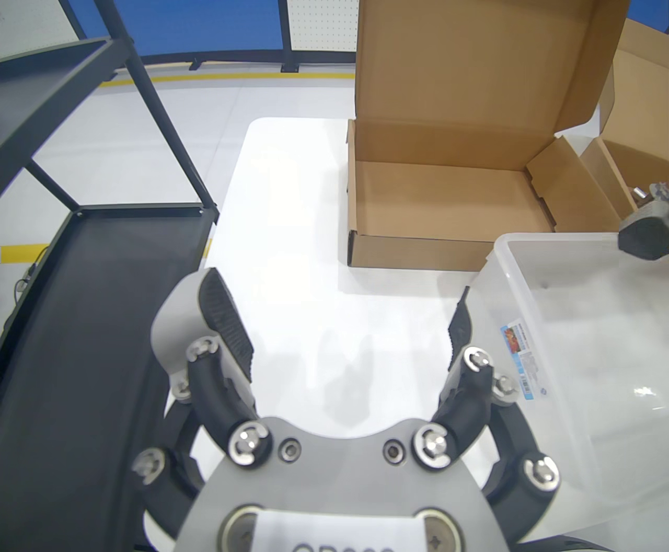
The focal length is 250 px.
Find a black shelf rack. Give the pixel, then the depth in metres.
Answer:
[78,313], 0.490 metres

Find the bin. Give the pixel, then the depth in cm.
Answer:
(576, 341), 26.4 cm

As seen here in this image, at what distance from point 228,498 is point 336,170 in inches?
15.95

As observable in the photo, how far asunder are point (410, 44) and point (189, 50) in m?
2.43

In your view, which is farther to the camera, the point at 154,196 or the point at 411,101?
the point at 154,196

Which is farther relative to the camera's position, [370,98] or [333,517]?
[370,98]

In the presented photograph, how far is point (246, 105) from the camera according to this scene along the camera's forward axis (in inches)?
64.18

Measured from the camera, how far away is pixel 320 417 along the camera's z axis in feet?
0.74

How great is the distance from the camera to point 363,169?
0.39 metres

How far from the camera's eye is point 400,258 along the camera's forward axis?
28.4cm

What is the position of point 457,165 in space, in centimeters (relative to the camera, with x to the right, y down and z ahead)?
(21.0, -18.3, 39.9)

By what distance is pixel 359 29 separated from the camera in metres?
0.27

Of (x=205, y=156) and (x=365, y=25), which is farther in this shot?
(x=205, y=156)

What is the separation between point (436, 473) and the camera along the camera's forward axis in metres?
0.06

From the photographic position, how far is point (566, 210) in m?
0.32

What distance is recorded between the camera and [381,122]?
345 millimetres

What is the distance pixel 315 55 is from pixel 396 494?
2.43 m

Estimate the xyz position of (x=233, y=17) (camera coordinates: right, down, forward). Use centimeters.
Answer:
(-66.8, -182.9, 161.6)

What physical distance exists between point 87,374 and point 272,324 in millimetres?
435
